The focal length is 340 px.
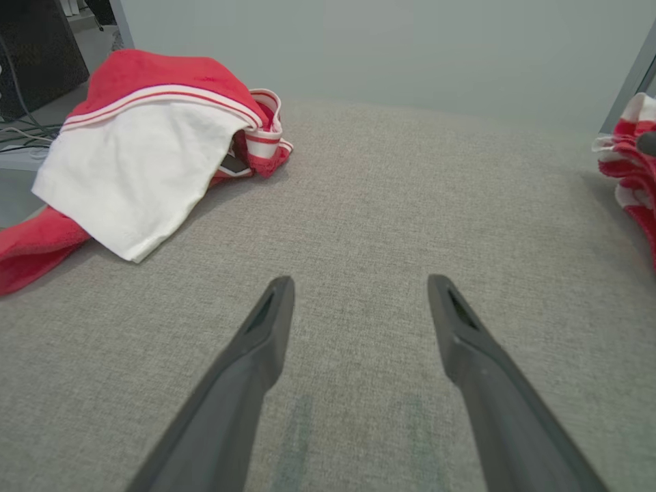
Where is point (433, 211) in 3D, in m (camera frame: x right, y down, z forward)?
(0.073, -0.024, 0.226)

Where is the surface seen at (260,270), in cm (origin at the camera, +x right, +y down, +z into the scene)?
(-3.8, 1.5, 19.7)

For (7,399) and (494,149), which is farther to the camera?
(494,149)

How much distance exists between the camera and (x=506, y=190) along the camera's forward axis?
24.1 cm

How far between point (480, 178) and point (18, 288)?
31.3cm

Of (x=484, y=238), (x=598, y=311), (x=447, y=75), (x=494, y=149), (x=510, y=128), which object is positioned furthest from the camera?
(x=447, y=75)

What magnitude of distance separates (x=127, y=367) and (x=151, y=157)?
0.13m

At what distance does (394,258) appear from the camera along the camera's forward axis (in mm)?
196

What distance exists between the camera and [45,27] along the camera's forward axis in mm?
1200

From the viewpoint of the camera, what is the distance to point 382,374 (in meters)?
0.15

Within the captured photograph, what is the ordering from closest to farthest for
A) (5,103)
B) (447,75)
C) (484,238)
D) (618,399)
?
1. (618,399)
2. (484,238)
3. (447,75)
4. (5,103)

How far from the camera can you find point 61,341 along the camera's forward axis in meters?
0.18

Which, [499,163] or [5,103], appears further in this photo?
[5,103]

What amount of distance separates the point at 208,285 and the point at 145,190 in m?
0.08

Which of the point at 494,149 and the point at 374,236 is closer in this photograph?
the point at 374,236

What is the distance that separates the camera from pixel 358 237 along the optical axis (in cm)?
21.1

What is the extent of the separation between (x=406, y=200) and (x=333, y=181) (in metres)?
0.06

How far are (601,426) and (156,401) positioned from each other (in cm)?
19.4

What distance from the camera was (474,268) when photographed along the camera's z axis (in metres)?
0.19

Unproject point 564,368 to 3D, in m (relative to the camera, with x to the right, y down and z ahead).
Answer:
(0.111, 0.058, 0.141)

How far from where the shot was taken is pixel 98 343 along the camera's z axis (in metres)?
0.17

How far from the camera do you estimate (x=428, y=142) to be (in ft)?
1.02

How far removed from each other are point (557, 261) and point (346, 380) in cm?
14.5
